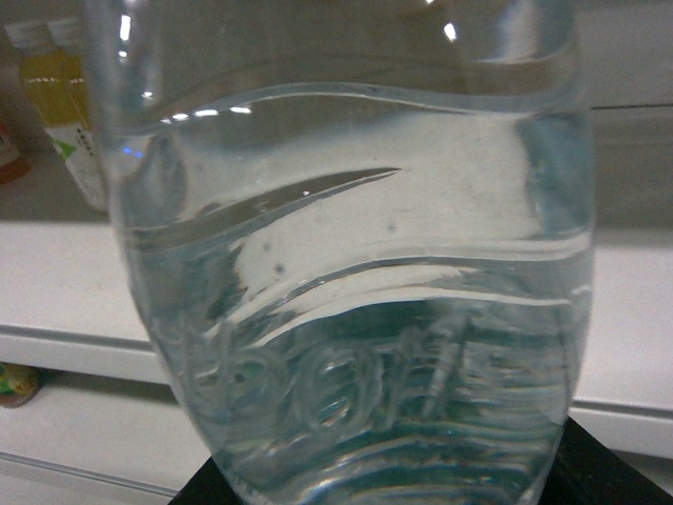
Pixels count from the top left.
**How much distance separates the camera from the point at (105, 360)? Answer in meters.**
0.326

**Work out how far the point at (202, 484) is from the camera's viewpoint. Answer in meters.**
0.077

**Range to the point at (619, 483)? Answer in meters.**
0.063

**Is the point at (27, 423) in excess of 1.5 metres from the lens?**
No

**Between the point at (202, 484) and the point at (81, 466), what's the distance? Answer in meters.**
0.624

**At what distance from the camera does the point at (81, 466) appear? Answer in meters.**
0.559

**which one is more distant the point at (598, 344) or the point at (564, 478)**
point at (598, 344)

